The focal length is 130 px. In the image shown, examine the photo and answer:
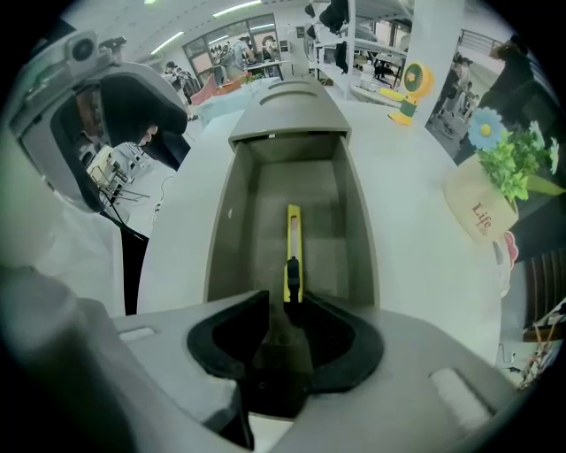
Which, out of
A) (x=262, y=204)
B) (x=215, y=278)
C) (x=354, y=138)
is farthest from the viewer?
(x=354, y=138)

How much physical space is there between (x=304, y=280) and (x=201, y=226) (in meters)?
0.14

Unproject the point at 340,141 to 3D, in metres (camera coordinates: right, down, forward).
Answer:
(0.056, -0.085, 0.114)

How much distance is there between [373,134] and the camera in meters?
0.19

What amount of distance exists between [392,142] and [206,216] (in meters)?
0.33

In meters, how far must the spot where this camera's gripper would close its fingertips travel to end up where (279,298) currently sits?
0.01

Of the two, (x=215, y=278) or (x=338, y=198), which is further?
(x=338, y=198)

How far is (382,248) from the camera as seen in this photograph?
11.8 centimetres

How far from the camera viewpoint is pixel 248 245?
134 millimetres

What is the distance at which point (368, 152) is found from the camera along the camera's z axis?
0.17 m

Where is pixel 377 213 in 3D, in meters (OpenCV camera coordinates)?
(0.105, -0.015, 0.133)

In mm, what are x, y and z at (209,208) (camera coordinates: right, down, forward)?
(-102, -25, 169)

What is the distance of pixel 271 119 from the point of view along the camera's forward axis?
0.12m

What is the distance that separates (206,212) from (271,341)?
167 millimetres

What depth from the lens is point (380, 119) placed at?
21.4 centimetres

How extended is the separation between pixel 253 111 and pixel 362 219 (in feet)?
0.57

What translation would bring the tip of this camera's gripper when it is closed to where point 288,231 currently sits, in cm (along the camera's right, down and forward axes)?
(1.2, -4.9, 1.6)

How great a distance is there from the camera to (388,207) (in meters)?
0.13

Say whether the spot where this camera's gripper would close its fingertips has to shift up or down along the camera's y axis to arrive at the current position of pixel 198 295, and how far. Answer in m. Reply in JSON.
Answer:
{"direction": "down", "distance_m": 0.024}

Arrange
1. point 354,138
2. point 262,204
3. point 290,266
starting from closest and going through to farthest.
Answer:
point 290,266
point 262,204
point 354,138

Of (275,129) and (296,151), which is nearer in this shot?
(275,129)

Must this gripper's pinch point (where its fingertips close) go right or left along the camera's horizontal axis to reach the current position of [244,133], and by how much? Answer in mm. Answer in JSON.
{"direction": "left", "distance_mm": 30}

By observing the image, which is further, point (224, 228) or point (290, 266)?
point (290, 266)

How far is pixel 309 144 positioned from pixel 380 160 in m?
0.12

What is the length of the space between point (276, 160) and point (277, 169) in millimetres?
12

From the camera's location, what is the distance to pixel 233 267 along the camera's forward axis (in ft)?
0.37

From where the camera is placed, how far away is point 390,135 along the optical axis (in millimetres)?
188
